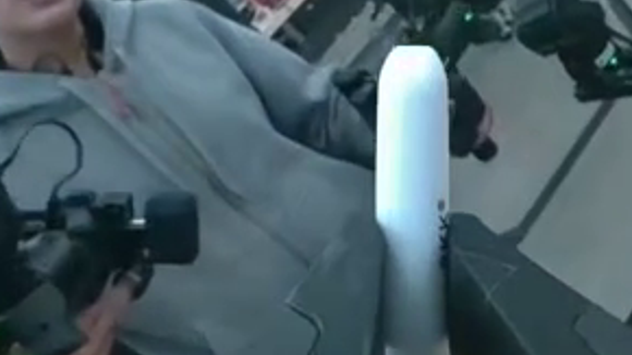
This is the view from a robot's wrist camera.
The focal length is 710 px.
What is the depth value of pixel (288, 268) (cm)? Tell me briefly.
I'd say 74.3 cm.
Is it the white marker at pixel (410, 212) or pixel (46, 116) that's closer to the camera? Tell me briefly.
It looks like the white marker at pixel (410, 212) is nearer.
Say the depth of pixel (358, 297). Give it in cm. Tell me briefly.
I'd say 7.8 cm.
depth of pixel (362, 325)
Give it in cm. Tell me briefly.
Its depth is about 7.2 cm.
